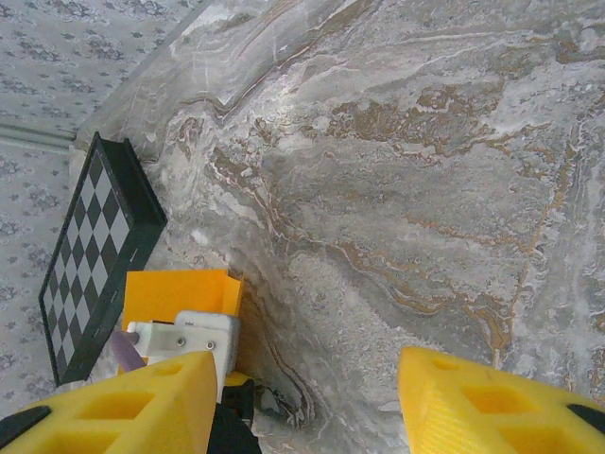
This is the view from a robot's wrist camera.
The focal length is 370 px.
1. Does the TCP fall short of the checkered board at x=114, y=224 after 0.15 meters along its heading? (Y/N)
Y
2. To get my fingers lined up with the checkered board at x=114, y=224, which way and how far do I move sideways?
left 0.230 meters
